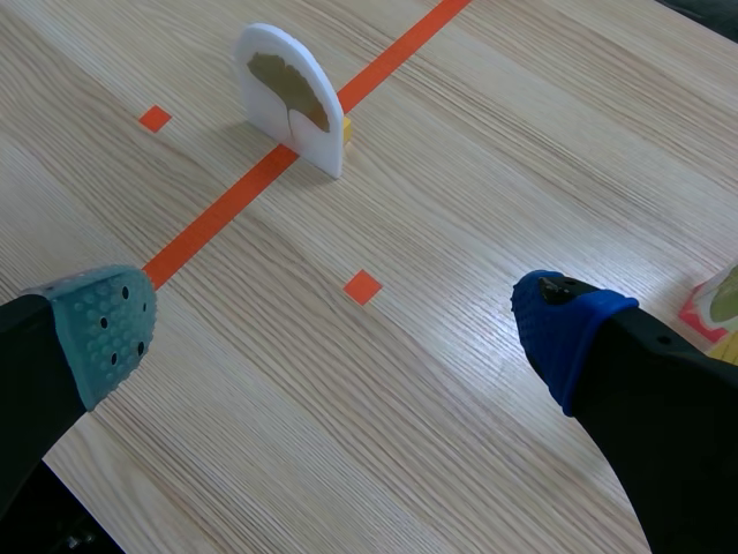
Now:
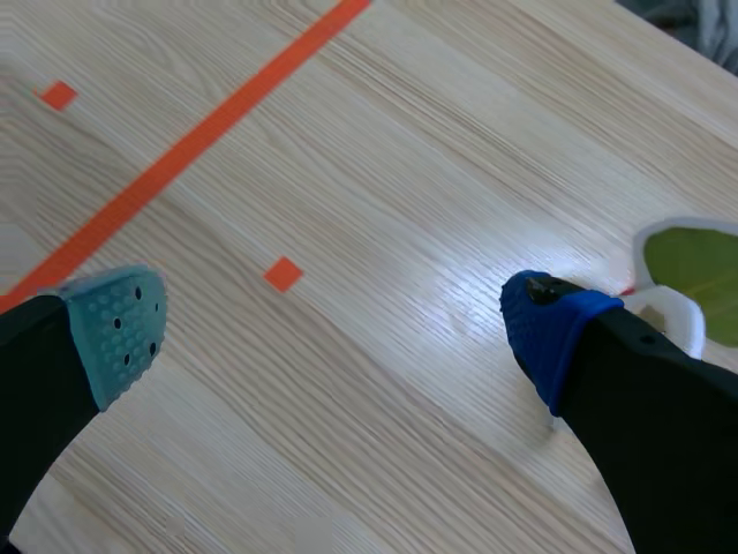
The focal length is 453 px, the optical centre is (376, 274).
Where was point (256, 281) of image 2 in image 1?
[336, 293]
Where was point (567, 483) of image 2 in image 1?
hidden
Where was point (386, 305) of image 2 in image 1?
[463, 319]
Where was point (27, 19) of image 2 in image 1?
[129, 52]
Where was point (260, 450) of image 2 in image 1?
[340, 459]
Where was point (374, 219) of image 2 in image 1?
[449, 235]
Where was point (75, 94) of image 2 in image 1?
[169, 117]
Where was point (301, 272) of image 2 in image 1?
[380, 286]
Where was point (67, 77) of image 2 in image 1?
[162, 103]
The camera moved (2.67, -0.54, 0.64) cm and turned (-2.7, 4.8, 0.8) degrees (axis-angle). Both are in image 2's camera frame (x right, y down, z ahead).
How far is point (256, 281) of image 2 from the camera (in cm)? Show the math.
Same point in image 1: (336, 293)
Lens distortion: small
With the camera's turn undone = (336, 293) rotated by (2.7, -4.8, -0.8) degrees = (298, 273)
Shift in x = 298 - 256 = 42 px
Pixels from centre = 298 - 376 = -78 px
Depth = (focal length * move right - pixels from centre * move ahead) / shift = (453 * 2.67 - (-78) * 0.64) / 42 = (1209.51 - (-49.92)) / 42 = 1259.43 / 42 = 30.0 cm
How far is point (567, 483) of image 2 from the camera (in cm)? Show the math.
Same point in image 1: hidden, so can't triangulate
Estimated depth: about 28.1 cm
